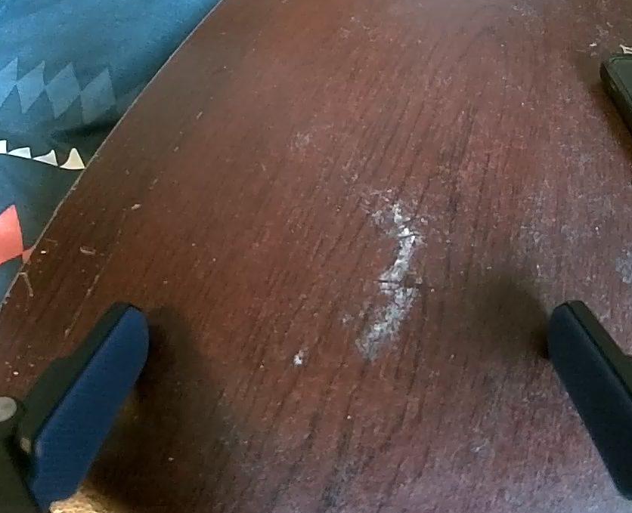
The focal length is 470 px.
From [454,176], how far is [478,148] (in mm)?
15

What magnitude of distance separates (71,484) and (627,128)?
0.20 meters

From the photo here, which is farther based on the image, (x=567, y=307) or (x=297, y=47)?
(x=297, y=47)

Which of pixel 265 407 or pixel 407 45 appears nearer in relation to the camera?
pixel 265 407

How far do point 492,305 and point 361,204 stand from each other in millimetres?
48

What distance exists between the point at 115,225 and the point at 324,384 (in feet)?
0.26

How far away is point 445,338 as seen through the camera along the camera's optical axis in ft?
0.39

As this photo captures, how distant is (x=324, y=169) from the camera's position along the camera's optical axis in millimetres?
143

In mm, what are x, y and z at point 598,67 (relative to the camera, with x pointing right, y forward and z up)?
(119, 159, 76)

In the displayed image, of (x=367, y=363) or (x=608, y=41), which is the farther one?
(x=608, y=41)

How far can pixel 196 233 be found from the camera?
0.445ft

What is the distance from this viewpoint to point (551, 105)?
0.15 meters

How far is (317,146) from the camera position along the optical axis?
147 mm

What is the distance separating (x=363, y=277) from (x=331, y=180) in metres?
0.03

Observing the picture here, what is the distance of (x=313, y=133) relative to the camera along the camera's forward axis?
0.15 meters

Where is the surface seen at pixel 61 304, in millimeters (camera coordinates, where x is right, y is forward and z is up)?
(-77, 128, -17)

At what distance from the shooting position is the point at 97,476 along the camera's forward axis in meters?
0.10

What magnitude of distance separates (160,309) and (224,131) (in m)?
0.06

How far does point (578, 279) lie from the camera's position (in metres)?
0.12

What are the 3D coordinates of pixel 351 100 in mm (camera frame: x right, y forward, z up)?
(12, 155, 54)

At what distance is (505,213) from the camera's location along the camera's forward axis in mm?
132
